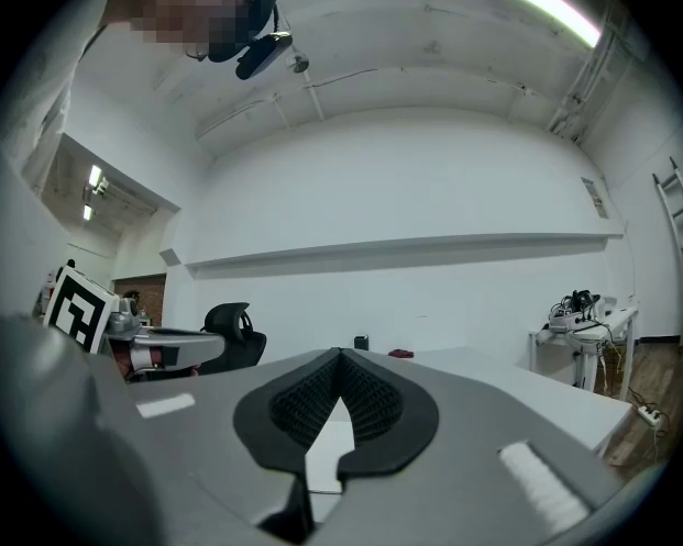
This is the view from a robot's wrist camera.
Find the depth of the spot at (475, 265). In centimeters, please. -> It's 218.6 cm away.
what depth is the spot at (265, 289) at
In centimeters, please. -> Close to 282.3 cm.
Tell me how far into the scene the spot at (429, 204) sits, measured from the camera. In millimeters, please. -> Its depth is about 2284 mm.
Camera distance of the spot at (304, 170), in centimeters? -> It's 293.2 cm away.
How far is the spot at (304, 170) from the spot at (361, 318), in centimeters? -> Straight line: 287.0 cm.
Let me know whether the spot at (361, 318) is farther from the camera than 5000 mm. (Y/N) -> N
